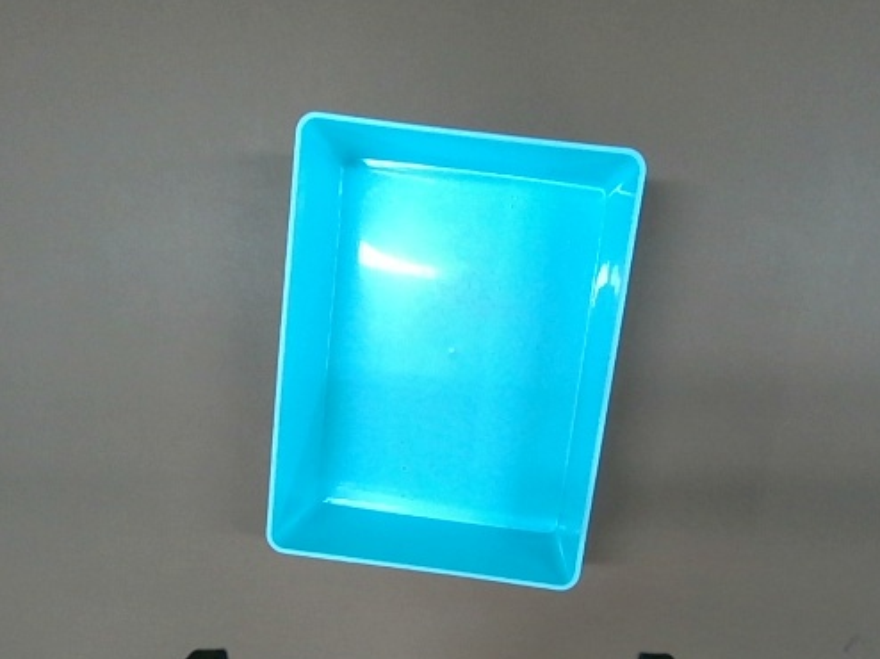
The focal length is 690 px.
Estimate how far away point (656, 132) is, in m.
0.556
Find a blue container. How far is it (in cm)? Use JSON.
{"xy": [456, 273], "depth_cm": 58.3}
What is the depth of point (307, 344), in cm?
54.5
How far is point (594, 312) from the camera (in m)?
0.574
